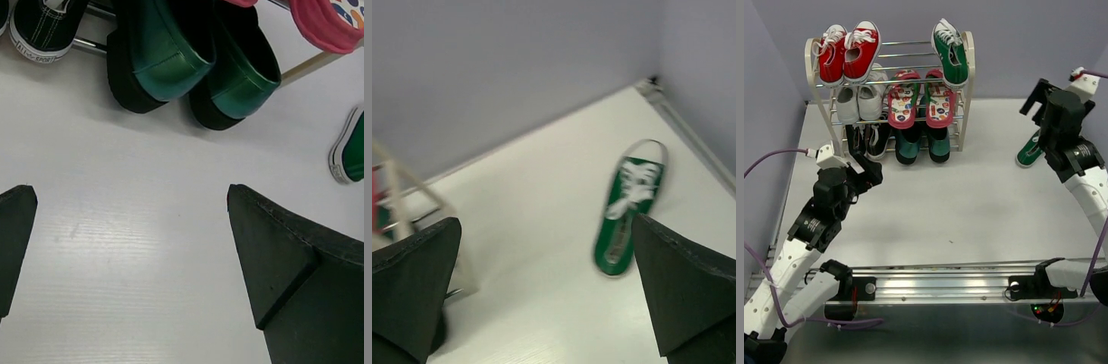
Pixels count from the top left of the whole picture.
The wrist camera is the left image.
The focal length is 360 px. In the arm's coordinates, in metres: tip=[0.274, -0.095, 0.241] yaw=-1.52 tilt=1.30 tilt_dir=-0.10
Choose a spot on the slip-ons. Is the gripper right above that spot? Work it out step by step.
Slip-ons: at (188, 57)
Spot straight below the gripper: (20, 246)
Gap right in the image ~ 0.104 m
Gap up in the image ~ 0.164 m
Image right, in the arm's axes = (cos(yaw), sin(yaw)) = (cos(-1.52), sin(-1.52)) = (0.051, -0.999)
Image up, in the arm's axes = (-sin(yaw), cos(yaw)) = (0.999, 0.051)
Move = gap right * image right + gap up * image up = 0.104 * (0.051, -0.999) + 0.164 * (0.999, 0.051) = (0.169, -0.096) m
Goal = tip + move = (0.274, -0.095) + (0.169, -0.096) = (0.443, -0.191) m
Length of the move = sqrt(0.169**2 + (-0.096)**2) = 0.194 m
Lined up (within 0.02 m)? 0.194 >= 0.02, so no
